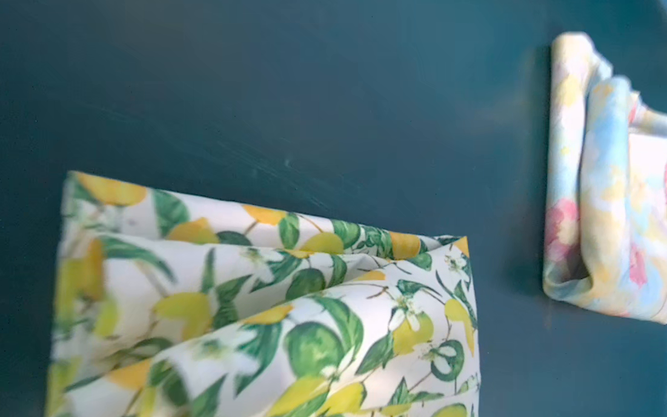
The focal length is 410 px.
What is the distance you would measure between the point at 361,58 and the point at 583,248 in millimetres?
206

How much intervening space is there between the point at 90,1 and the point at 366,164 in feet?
0.396

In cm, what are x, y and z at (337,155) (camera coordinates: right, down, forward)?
(0.2, -2.2, 18.5)

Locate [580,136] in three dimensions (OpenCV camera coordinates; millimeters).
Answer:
(177, -48, 293)

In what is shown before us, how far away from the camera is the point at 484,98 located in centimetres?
25.6

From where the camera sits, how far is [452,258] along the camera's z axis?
0.198 metres

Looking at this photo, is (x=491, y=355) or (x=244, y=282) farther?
(x=491, y=355)

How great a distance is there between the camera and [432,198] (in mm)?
224

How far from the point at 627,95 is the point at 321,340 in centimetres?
29.5

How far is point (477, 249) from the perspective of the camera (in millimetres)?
247

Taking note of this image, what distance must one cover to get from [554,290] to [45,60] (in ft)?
1.020

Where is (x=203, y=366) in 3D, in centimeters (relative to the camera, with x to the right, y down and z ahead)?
(-3.6, 4.1, 11.1)

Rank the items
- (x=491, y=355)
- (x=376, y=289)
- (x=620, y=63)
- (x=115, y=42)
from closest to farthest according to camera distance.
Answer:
(x=115, y=42), (x=376, y=289), (x=491, y=355), (x=620, y=63)

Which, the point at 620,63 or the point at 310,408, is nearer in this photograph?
the point at 310,408

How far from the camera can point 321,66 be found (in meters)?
0.182

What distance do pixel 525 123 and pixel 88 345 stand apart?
27.9 cm

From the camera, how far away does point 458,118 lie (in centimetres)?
24.0

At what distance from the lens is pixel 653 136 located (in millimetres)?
368

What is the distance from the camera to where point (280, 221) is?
16.0 centimetres

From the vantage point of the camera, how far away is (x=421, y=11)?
222 mm

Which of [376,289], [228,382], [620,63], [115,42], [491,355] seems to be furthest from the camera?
[620,63]

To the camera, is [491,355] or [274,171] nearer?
[274,171]
